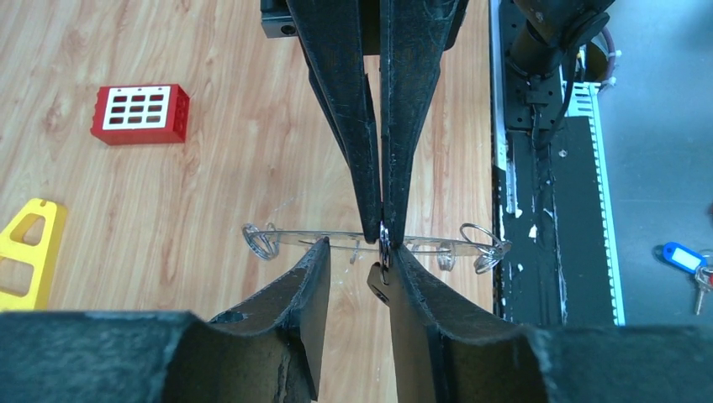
For the fingertips to be even with the yellow block at x=38, y=255, the arm must advance twelve centimetres.
Depth-wise, along the approach, the red block at x=139, y=112 lies in front of the fingers by twenty-seven centimetres.
The side offset from the fingertips to the yellow block at x=38, y=255 works out to thirty-six centimetres left.
The lateral shift required before the jaws line up with the red block at x=139, y=112 is twenty-six centimetres left.
